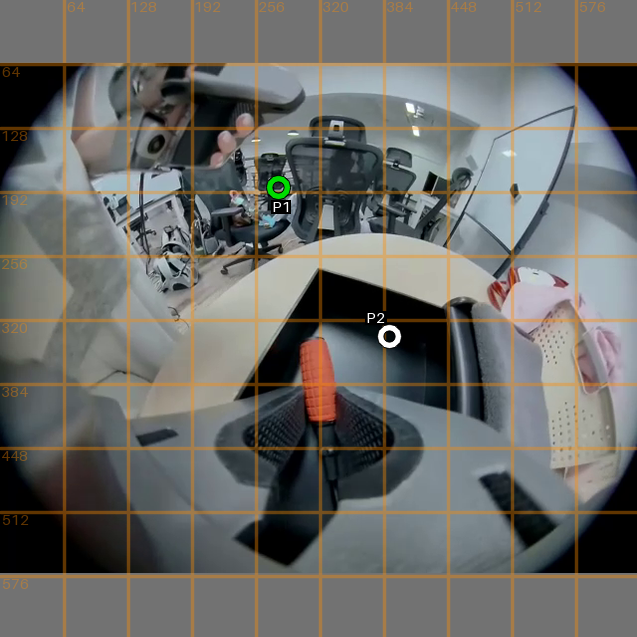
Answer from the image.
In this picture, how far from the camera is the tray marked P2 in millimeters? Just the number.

154

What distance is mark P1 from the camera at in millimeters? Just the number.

2136

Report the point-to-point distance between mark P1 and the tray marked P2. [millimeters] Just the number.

3135

